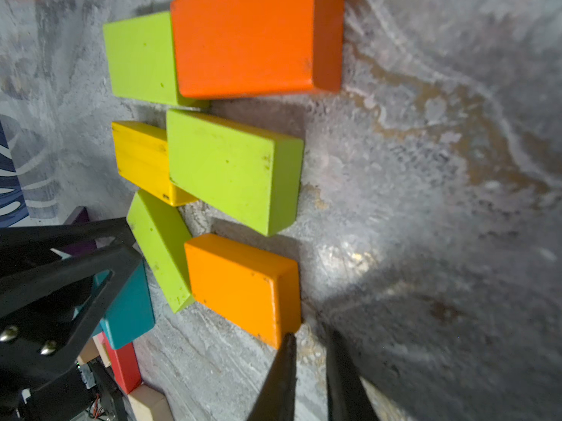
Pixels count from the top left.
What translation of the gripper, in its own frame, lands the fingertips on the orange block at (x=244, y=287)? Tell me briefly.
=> The move is 0.03 m to the left, 0.02 m up and 0.01 m forward.
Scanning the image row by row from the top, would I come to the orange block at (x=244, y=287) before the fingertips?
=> Yes.
